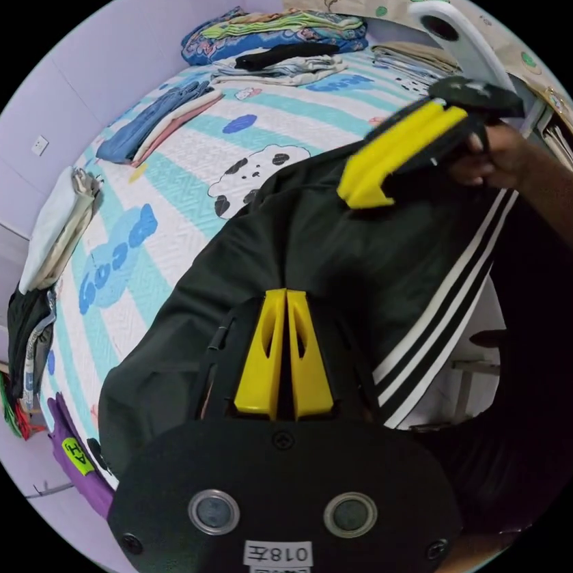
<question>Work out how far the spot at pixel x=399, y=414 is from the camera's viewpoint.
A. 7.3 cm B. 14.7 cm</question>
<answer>B</answer>
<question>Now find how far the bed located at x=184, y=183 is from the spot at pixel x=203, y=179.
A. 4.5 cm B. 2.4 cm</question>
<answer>A</answer>
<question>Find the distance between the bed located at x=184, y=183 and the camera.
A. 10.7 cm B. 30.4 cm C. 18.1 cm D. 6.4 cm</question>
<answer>B</answer>
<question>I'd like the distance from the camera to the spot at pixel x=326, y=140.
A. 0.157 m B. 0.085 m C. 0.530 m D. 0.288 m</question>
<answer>D</answer>
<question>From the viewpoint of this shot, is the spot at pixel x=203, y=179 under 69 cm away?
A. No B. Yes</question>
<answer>B</answer>
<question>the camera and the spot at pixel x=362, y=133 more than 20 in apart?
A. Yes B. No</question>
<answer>B</answer>
